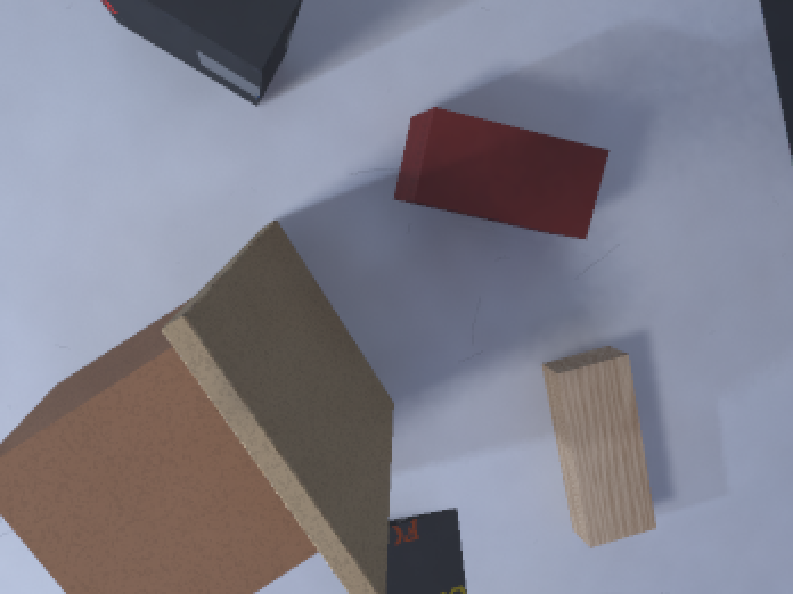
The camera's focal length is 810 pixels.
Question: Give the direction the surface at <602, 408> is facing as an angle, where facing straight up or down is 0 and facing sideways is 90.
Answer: 0°

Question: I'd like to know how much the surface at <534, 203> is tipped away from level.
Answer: 0°

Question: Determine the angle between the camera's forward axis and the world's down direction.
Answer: 13°

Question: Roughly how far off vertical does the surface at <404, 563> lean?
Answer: 78°

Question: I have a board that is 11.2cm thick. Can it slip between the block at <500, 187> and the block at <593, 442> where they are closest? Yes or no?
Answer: No

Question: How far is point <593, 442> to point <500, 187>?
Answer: 12.4cm

